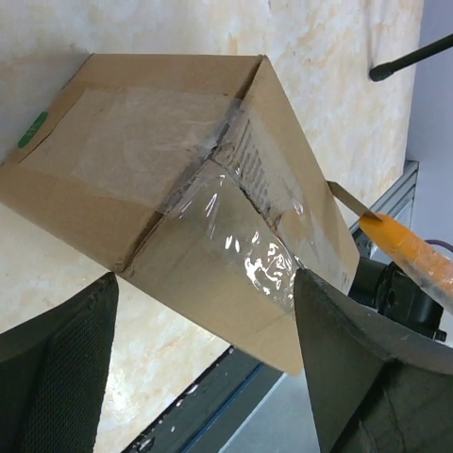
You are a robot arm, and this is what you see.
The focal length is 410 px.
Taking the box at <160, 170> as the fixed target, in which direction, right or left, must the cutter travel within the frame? left
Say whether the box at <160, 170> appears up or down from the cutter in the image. up
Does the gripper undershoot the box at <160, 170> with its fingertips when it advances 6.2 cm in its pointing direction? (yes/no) no
